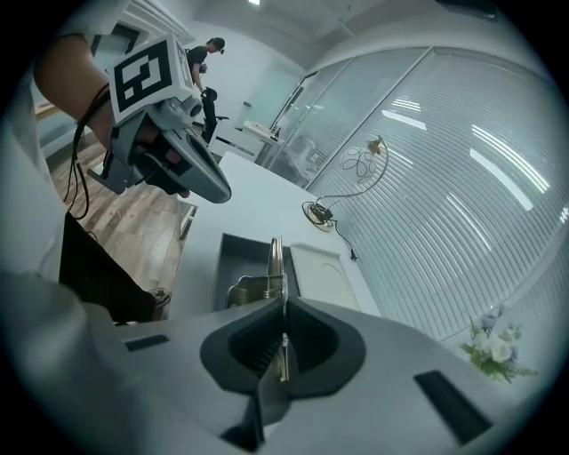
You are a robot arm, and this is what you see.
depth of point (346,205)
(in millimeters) 683 mm.
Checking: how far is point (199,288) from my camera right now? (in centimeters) 16.9 cm.
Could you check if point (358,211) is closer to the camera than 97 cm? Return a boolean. True
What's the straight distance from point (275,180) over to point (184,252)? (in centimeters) 49.7 cm.
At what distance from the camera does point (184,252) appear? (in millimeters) 186 mm.
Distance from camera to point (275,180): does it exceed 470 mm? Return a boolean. True
